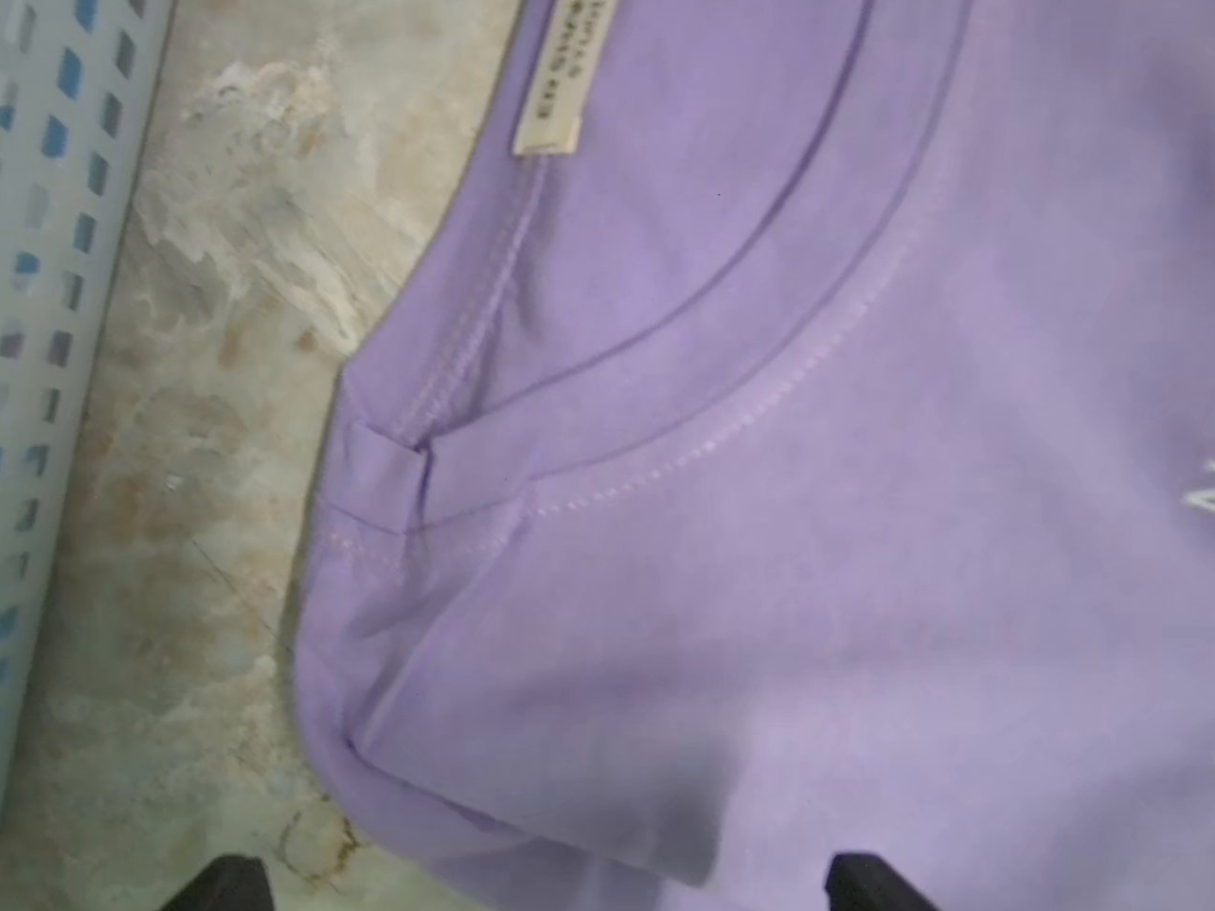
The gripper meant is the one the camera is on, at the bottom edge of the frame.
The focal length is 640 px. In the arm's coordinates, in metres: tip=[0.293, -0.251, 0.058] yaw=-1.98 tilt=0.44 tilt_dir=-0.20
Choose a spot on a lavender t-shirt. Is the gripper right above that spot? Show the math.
Lavender t-shirt: pixel (893, 493)
Going straight down, the gripper lands at: (568, 756)
Error right in the image ≈ 0.065 m
Error up in the image ≈ 0.053 m
Image right, in the arm's axes = (cos(yaw), sin(yaw)) = (cos(-1.98), sin(-1.98)) = (-0.398, -0.917)
Image up, in the arm's axes = (-sin(yaw), cos(yaw)) = (0.917, -0.398)
Move = error right · image right + error up · image up = 0.065 · (-0.398, -0.917) + 0.053 · (0.917, -0.398) = (0.023, -0.081) m
Goal = tip + move = (0.293, -0.251) + (0.023, -0.081) = (0.316, -0.332) m
Distance to move = √(0.023² + (-0.081)²) = 0.084 m
Lined up (within 0.02 m)? 0.084 ≥ 0.02, so no
